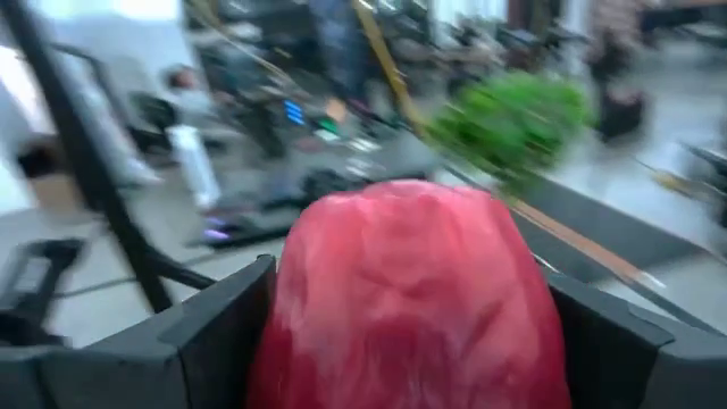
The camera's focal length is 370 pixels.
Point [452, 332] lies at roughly 0.070 metres from the camera.
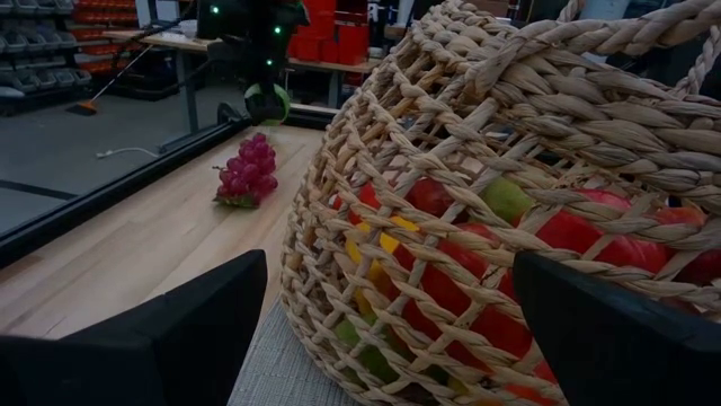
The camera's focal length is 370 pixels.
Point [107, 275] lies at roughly 0.314 metres from the camera.
